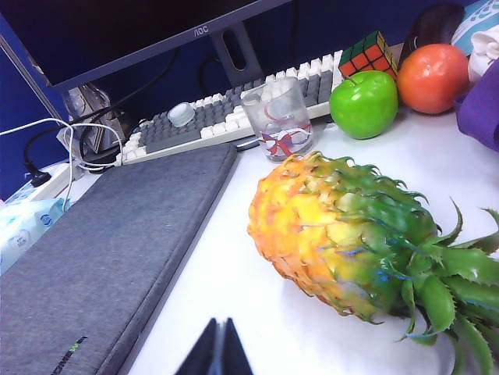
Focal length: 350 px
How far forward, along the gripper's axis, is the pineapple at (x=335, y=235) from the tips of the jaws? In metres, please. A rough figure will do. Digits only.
0.10
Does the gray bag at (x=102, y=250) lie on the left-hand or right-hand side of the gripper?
left
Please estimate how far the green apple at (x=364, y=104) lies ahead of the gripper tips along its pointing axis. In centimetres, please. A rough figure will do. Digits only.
33
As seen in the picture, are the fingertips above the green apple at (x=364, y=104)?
Nope.
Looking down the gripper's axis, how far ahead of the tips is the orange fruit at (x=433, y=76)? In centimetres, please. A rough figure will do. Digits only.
33
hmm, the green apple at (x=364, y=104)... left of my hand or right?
right
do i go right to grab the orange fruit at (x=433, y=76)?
Yep.
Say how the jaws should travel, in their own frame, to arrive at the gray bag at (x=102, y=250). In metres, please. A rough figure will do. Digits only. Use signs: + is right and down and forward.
(-0.18, 0.20, 0.26)
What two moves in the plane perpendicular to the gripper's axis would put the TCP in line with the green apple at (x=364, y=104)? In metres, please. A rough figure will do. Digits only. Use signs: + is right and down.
(0.13, 0.05)
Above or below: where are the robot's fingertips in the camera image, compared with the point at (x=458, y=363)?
Above.
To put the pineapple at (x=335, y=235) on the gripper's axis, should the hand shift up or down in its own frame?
down
